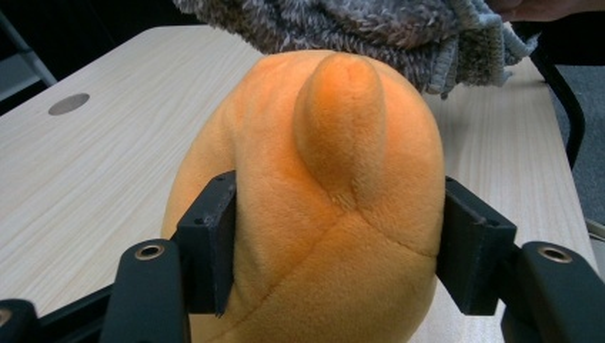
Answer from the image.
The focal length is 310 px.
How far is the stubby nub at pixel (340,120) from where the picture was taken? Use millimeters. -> About 67 mm
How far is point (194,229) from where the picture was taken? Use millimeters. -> About 67 mm
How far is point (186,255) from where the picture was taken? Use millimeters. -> About 68 mm
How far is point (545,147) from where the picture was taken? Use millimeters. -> About 220 mm
